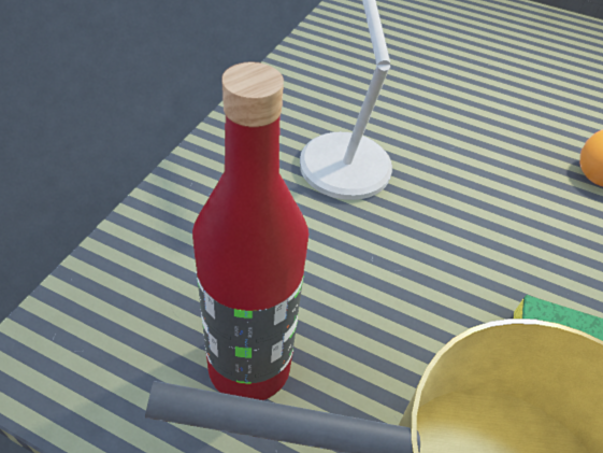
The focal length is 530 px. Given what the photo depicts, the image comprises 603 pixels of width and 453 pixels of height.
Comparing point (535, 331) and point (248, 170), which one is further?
point (535, 331)

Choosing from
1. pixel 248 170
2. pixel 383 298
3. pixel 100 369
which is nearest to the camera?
pixel 248 170

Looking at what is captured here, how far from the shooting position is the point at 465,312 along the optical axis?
54.5 cm

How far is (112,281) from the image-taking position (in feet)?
1.75

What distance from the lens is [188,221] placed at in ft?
1.95

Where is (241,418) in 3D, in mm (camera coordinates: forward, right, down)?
(320, -36, 115)

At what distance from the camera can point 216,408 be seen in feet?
1.04

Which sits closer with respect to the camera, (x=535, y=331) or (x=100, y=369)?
(x=535, y=331)

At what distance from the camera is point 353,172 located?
0.64 metres

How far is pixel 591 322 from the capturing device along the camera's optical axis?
20.17 inches

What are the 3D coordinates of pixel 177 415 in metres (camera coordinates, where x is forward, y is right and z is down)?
(0.314, -0.073, 0.112)

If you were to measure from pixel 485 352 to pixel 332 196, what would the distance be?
26.5cm

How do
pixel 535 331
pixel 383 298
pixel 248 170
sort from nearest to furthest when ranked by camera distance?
pixel 248 170, pixel 535 331, pixel 383 298

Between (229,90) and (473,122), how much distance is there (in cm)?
58.0

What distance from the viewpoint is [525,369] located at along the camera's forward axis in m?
0.45

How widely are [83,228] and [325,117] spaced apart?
1262 millimetres

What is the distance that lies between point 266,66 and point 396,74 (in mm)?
594

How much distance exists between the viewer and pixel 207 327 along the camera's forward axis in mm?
396

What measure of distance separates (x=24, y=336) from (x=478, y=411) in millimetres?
418

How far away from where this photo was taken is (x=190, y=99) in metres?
2.24

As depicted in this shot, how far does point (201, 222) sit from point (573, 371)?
1.047ft

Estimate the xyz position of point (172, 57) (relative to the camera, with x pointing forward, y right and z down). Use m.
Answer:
(2.438, -0.590, -0.772)
